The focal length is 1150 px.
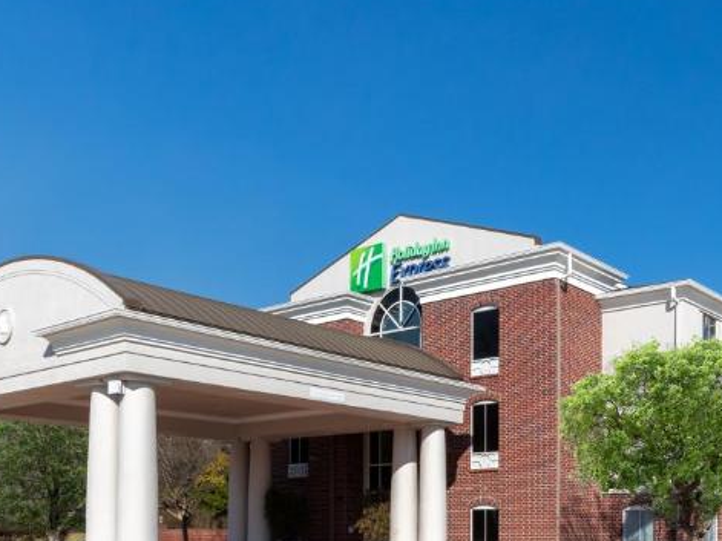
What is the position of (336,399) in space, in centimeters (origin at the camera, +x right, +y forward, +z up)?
(-51, 2616, -288)

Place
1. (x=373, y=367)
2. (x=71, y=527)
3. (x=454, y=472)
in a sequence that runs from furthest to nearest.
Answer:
(x=71, y=527), (x=454, y=472), (x=373, y=367)

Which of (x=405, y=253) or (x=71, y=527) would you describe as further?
(x=71, y=527)

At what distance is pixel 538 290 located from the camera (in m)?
30.5

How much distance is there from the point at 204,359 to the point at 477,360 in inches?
416

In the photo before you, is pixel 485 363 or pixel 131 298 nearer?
pixel 131 298

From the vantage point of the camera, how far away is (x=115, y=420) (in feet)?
74.4

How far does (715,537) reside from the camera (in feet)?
108

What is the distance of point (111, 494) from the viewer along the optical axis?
22.5 metres

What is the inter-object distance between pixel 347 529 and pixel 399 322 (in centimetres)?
627

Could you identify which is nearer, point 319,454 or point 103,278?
point 103,278

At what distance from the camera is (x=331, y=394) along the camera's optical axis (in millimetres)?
26088

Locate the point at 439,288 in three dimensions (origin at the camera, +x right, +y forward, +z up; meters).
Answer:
(2.28, 33.25, -0.54)

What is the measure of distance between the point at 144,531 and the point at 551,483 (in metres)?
11.5

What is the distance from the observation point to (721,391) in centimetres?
2464

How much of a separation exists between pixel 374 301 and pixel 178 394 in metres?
9.58

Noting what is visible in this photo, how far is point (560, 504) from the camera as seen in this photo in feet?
96.6

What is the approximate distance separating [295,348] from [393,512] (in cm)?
667

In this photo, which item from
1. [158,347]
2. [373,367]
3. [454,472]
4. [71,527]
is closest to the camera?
[158,347]

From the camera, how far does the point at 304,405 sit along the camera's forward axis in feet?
88.3

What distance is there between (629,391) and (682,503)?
2764mm

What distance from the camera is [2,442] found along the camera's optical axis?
42544 mm

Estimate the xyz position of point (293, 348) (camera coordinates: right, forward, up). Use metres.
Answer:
(-1.39, 24.88, -1.65)
